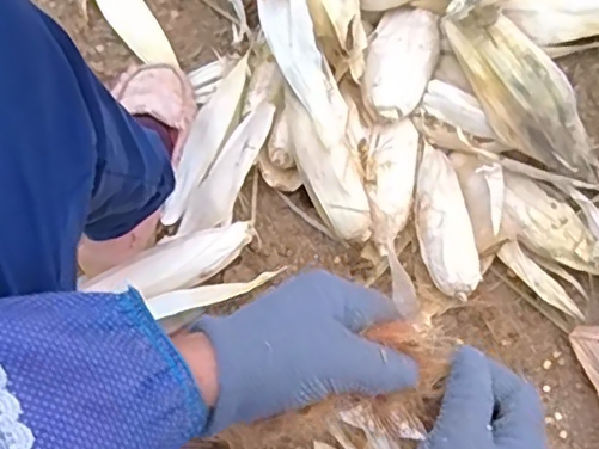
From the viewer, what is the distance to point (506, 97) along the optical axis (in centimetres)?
68.2

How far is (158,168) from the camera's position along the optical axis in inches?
23.61

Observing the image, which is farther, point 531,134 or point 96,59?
point 96,59

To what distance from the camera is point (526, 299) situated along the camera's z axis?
74.9cm

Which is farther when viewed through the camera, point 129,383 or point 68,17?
point 68,17

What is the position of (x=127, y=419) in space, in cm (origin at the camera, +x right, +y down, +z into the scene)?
(-6.9, 7.9, 28.1)

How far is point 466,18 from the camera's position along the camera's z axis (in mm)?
723

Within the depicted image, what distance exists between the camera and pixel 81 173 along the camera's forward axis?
1.174ft

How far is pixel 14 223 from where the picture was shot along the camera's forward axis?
317mm

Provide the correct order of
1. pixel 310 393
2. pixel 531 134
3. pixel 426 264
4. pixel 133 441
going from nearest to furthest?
pixel 133 441 → pixel 310 393 → pixel 531 134 → pixel 426 264

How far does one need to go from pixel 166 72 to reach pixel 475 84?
0.326 metres

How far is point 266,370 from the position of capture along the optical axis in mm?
310

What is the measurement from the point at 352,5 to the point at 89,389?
0.538m

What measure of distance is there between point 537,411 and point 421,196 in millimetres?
428

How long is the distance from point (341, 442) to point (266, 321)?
1.269 ft

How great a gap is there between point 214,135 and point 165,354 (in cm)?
47.5

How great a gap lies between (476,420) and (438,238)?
0.411 metres

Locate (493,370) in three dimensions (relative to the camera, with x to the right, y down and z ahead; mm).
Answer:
(105, 80, 362)

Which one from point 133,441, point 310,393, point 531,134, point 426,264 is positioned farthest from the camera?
point 426,264

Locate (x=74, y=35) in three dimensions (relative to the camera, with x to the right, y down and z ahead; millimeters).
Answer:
(-251, -213, 804)

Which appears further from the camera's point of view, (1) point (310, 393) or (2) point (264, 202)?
(2) point (264, 202)

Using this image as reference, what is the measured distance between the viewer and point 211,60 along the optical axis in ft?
2.652

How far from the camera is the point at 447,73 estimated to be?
0.799m
